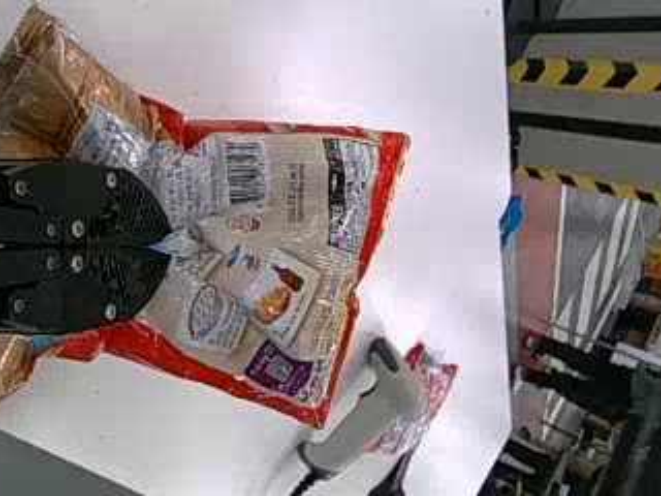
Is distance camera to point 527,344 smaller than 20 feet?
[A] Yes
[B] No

[A] Yes

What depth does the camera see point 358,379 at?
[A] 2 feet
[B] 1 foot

[A] 2 feet

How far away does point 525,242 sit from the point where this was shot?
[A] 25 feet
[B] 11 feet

[B] 11 feet

